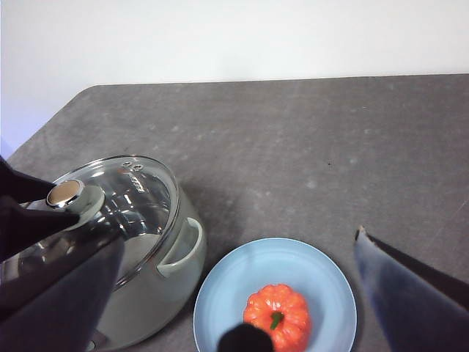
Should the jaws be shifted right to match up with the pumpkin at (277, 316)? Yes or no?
Yes.

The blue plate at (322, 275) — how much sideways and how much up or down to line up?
Right by 109mm and down by 210mm.

